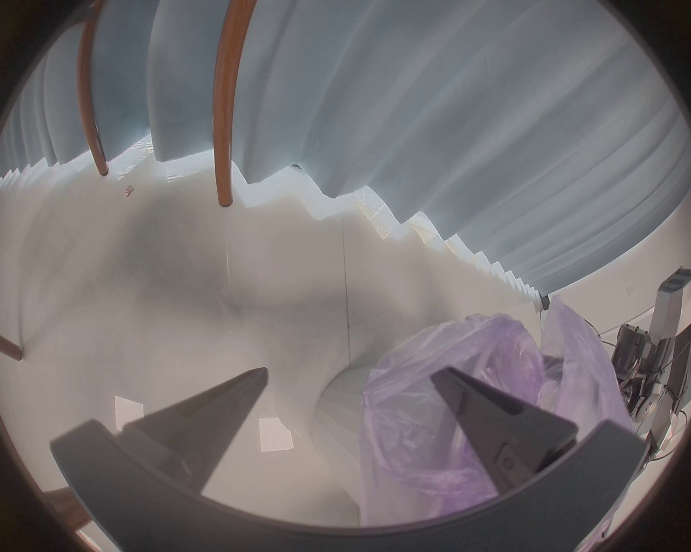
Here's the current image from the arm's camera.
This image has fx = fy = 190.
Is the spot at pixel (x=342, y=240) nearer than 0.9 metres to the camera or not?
Yes.
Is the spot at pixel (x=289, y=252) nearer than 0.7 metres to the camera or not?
Yes.
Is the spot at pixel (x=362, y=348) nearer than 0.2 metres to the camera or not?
No.
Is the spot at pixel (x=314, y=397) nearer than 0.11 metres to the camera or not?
No.
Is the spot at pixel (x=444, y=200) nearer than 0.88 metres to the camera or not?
Yes.
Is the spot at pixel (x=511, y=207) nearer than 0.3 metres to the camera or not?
No.
